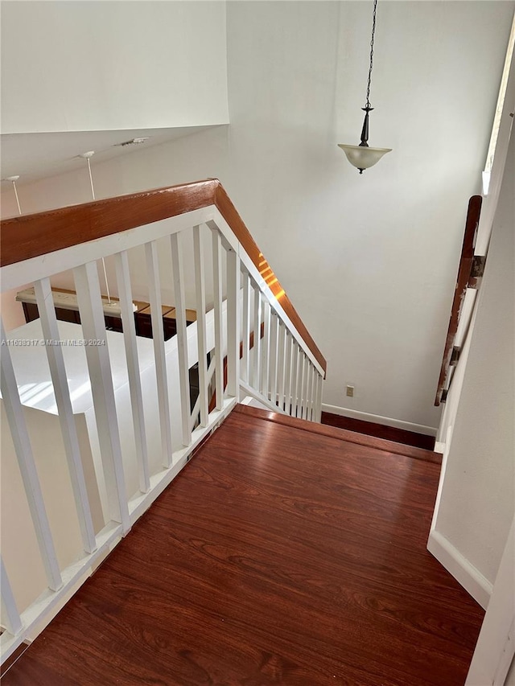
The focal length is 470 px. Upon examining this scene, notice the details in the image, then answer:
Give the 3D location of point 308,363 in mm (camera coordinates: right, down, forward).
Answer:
(320, 131, 2928)

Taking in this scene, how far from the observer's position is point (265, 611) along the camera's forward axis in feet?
3.56

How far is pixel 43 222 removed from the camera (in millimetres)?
745

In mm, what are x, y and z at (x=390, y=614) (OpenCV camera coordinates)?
(310, 632, 1088)

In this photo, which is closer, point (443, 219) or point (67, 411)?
point (67, 411)

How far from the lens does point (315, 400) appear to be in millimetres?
3377

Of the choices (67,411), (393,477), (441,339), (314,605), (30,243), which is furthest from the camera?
(441,339)

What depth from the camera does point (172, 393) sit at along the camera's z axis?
8.60ft

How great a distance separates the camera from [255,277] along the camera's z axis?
176 cm

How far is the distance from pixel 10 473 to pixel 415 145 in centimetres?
329

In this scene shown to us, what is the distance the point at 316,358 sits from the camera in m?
3.03

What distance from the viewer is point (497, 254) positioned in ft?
2.94

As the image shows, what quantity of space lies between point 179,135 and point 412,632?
3.71 m

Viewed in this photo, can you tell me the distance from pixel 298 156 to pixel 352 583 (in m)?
3.32

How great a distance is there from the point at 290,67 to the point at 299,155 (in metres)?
0.62

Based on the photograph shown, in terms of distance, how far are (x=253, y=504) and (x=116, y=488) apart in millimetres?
432

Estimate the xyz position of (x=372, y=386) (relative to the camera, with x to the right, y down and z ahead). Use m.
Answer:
(1.07, 0.41, 4.37)

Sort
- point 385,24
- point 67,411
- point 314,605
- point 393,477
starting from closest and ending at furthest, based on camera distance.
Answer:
point 67,411 → point 314,605 → point 393,477 → point 385,24

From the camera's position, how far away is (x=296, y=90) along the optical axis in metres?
3.56

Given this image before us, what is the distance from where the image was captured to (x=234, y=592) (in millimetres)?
1128

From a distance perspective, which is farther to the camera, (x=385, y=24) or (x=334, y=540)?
(x=385, y=24)

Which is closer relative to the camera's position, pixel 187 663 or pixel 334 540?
pixel 187 663

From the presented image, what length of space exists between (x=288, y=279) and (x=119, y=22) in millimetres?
2335
